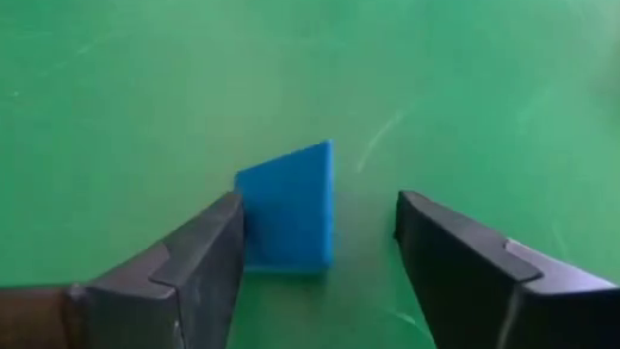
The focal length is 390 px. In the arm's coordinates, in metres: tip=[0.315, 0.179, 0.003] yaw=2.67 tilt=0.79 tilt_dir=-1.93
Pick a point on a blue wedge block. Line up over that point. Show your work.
Blue wedge block: pixel (287, 205)
Where the gripper would land: (327, 206)
Error right in the picture ≈ -0.011 m
Error up in the picture ≈ -0.001 m
Picture right, in the arm's axes = (cos(yaw), sin(yaw)) = (cos(2.67), sin(2.67)) = (-0.891, 0.454)
Picture up, in the arm's axes = (-sin(yaw), cos(yaw)) = (-0.454, -0.891)
Move = error right · picture right + error up · picture up = -0.011 · (-0.891, 0.454) + (-0.001) · (-0.454, -0.891) = (0.010, -0.004) m
New position = tip + move = (0.315, 0.179) + (0.010, -0.004) = (0.325, 0.175) m
Length of the move = √(0.010² + (-0.004)²) = 0.011 m
Lined up to begin with (within 0.02 m)? 0.011 < 0.02, so yes
